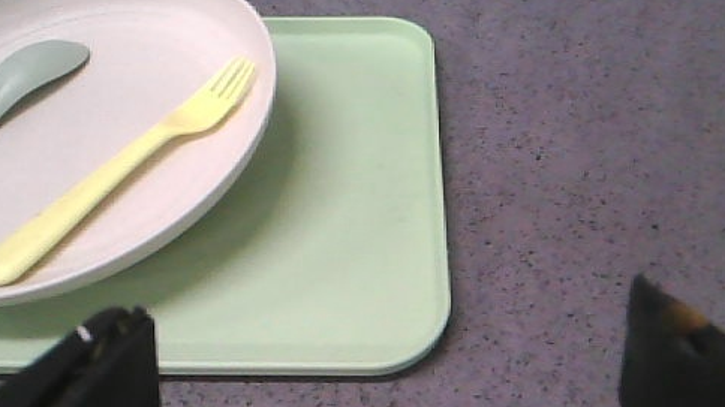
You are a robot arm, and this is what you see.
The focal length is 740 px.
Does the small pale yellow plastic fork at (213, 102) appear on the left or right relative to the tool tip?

left

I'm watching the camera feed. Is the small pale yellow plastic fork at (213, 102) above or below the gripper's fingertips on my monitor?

above

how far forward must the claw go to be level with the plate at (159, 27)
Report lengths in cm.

35.7 centimetres

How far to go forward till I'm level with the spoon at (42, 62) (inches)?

13.4 inches

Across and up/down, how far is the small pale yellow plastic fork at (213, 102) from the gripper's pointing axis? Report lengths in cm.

left 9.6 centimetres, then down 5.1 centimetres

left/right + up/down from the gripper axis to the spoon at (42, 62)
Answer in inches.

left 8.0 inches, then down 1.4 inches

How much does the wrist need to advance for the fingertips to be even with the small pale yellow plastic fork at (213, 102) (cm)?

31.1 centimetres

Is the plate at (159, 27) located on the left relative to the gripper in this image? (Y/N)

Y

